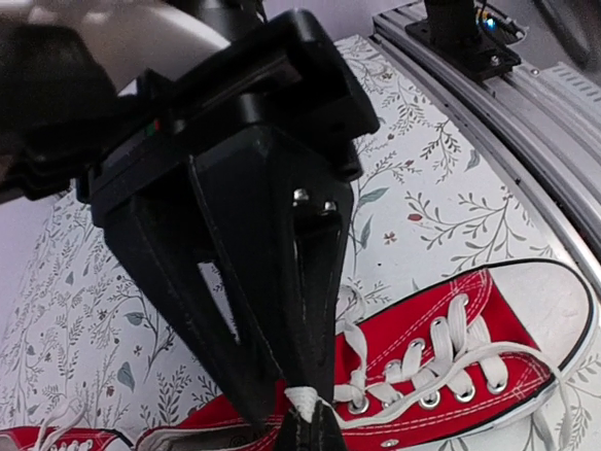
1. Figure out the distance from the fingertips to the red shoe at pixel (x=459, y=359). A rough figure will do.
8 cm in a straight line.
